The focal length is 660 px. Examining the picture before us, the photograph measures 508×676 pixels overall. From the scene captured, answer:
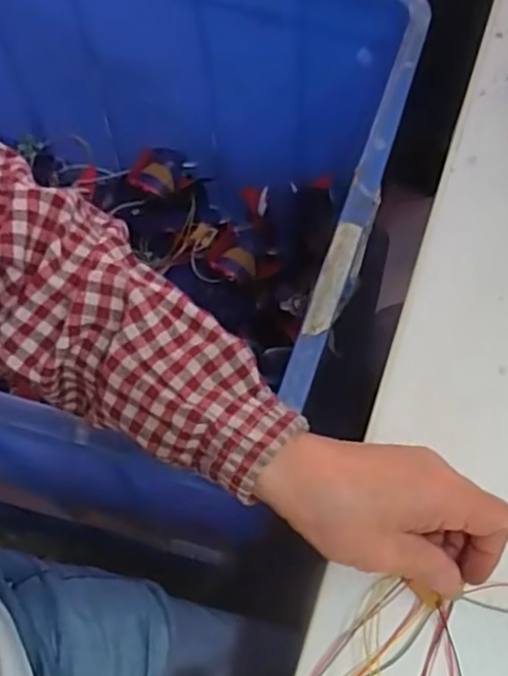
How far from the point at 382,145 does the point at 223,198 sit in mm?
367

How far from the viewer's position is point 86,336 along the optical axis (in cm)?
32.1

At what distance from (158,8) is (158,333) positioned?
0.516m

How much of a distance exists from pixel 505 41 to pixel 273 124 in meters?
0.315

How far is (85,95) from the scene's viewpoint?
2.766 feet

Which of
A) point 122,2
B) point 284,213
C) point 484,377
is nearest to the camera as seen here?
point 484,377

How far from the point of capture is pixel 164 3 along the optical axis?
0.706 meters

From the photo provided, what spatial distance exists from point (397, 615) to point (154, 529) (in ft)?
1.282

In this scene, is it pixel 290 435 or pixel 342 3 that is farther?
pixel 342 3

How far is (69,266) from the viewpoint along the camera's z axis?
325 mm

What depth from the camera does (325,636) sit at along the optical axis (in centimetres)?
32.5

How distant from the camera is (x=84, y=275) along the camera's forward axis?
1.047ft

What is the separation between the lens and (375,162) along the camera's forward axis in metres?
0.508

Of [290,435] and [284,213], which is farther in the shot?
[284,213]

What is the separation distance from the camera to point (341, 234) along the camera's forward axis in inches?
18.75

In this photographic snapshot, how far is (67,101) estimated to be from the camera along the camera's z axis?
0.856m

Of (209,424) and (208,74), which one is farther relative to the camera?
(208,74)

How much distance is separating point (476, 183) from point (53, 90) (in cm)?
57.1

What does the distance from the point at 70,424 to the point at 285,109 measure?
1.641ft

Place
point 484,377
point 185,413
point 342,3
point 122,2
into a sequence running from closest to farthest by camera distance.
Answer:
point 185,413
point 484,377
point 342,3
point 122,2

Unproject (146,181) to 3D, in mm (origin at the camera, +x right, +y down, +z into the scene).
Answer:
(-118, -174, 796)

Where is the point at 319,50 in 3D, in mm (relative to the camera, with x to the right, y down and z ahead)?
(69, -284, 691)

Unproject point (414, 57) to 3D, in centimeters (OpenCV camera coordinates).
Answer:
(13.8, -23.4, 57.2)
